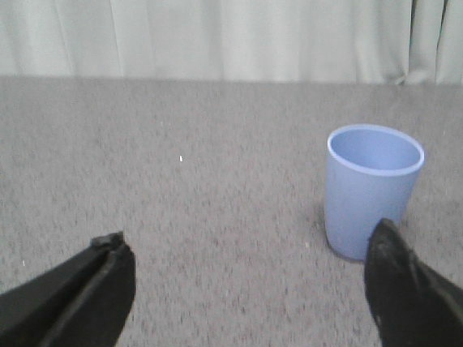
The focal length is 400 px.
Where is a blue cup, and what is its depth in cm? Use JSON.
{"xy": [373, 189], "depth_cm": 30.9}
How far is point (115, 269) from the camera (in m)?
0.093
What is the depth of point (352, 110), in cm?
65.8
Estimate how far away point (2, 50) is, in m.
0.713
